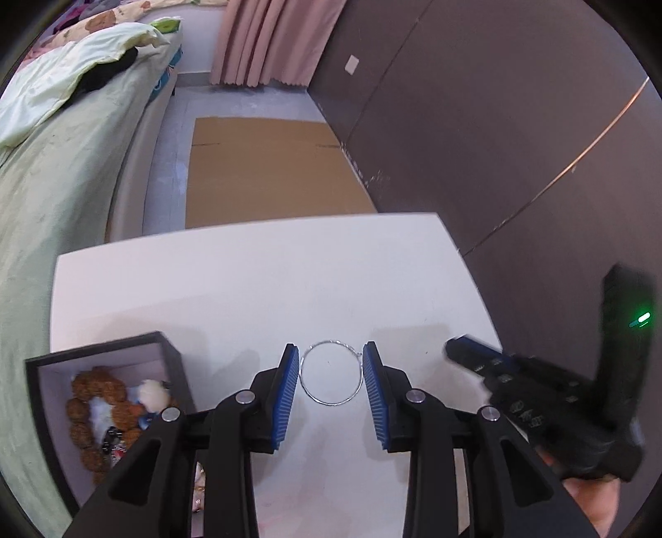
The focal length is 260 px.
Operator: What depth does the camera see the spot at column 171, row 118 at in millimeters? Digits only.
Robot: 852
Operator: Find the depth of the spot at column 249, row 380. Measure in millimeters. Digits only.
Robot: 164
Operator: Quick check: how far is the spot at column 411, row 172 from the spot at column 249, row 380 in millimeters? Digits only.
Robot: 838
Operator: What's the as-the-crow-flies distance from the spot at column 238, row 321 to the spot at column 274, row 138 in millimeters? Digits only.
Robot: 1074
Operator: How far off is the spot at column 411, row 172 from whoever took this picture in millimeters? Digits only.
Robot: 786
Operator: what depth is the spot at column 354, row 149 at
Measure in millimeters. Digits only.
Robot: 1046
Operator: Can you tell if the spot at column 274, row 138 is closer to the camera than the spot at column 238, row 321?
Robot: No
Operator: What's the camera depth reading for the spot at column 262, row 425 in millimeters? Digits only.
Robot: 67
